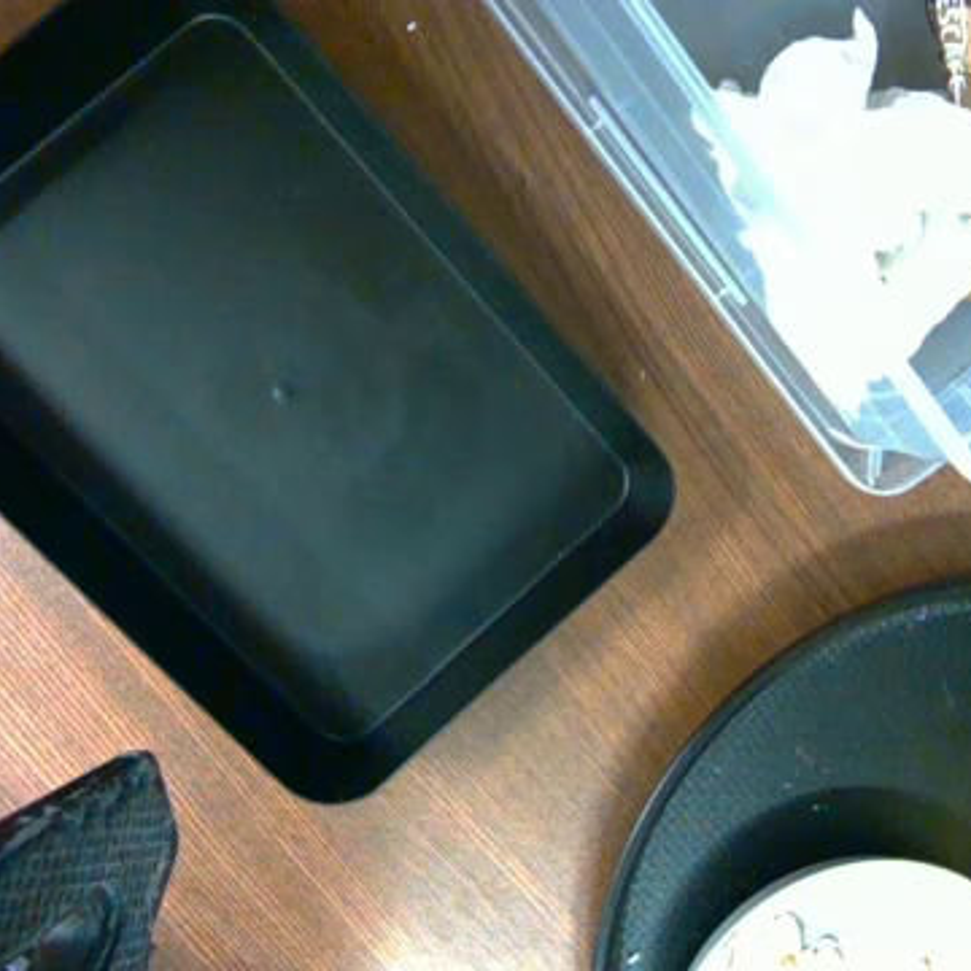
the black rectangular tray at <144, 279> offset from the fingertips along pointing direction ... 26 centimeters
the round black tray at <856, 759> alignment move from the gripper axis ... right 11 centimeters, down 21 centimeters
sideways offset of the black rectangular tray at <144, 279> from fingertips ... left 18 centimeters
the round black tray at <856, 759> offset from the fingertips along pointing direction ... 23 centimeters
